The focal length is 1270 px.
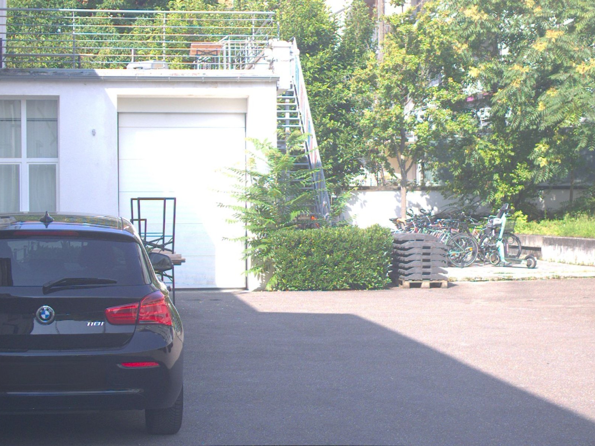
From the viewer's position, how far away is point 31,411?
7.42 metres

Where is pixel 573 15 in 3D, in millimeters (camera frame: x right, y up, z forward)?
(6874, 5129, 31676)

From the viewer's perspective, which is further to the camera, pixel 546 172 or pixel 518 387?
pixel 546 172

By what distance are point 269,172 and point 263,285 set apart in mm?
2099

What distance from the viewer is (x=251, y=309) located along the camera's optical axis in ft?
59.0

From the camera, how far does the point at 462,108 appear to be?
32.3 m

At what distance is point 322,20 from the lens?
35.3m

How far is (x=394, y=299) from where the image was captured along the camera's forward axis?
20.3 meters

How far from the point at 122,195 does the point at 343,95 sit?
41.9 ft

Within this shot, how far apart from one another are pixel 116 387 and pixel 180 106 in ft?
55.6

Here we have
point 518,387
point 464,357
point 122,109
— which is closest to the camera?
point 518,387

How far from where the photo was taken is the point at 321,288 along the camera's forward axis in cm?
2205

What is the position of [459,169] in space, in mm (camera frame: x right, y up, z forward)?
(4616, 1527, 36440)

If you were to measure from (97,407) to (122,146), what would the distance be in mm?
16187

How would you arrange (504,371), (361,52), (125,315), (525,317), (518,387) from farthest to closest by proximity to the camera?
1. (361,52)
2. (525,317)
3. (504,371)
4. (518,387)
5. (125,315)

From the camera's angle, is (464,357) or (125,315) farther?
(464,357)

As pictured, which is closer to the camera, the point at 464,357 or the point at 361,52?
the point at 464,357

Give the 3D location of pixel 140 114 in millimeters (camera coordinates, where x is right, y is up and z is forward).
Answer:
(-2974, 2043, 24114)

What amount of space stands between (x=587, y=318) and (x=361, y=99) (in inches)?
772

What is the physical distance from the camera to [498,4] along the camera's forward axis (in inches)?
1216

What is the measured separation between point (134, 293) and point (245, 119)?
55.5ft

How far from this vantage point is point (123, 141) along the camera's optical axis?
23425mm

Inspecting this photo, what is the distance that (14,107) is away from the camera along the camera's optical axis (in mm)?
23729
